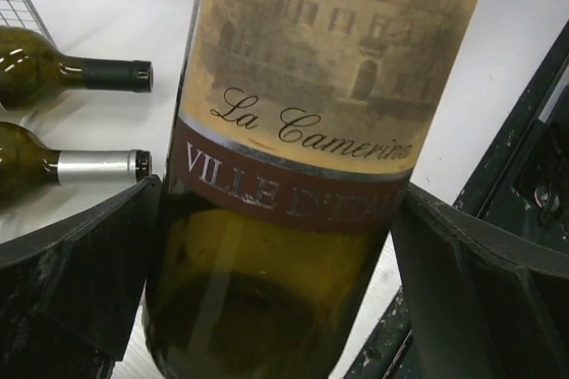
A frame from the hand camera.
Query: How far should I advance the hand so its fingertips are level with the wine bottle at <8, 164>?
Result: 9.3 centimeters
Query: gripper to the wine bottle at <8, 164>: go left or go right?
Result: Left
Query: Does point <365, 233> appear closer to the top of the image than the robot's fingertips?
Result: No
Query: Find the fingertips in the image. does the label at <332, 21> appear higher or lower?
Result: Higher
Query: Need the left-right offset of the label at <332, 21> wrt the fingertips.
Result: Right: 1.4 centimeters
